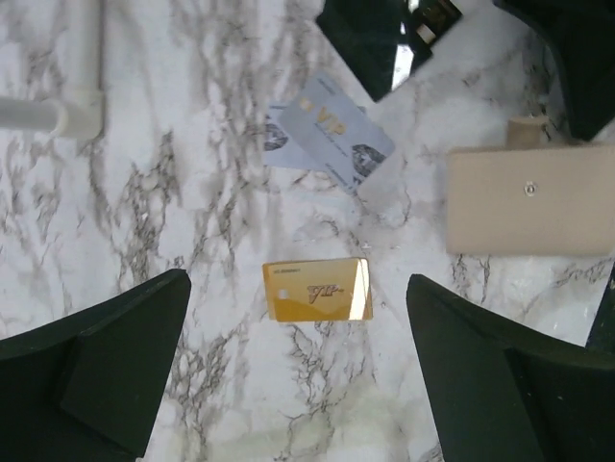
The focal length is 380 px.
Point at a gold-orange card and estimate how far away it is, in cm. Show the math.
Location: (317, 289)
Endpoints: (265, 293), (369, 288)
Size in the image = √((369 − 265)² + (293 − 288)²) = 104 px
Actual size ≈ 9.6 cm
Depth = focal length × actual size / size in the image = 380 × 9.6 / 104 = 35.1 cm
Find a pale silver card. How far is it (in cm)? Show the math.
Location: (323, 120)
Endpoints: (297, 95), (374, 169)
Size in the image = √((374 − 297)² + (169 − 95)²) = 107 px
Actual size ≈ 8.8 cm
Depth = focal length × actual size / size in the image = 380 × 8.8 / 107 = 31.3 cm
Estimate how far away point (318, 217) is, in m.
0.32
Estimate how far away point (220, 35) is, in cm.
32.5
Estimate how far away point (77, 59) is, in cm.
34.5
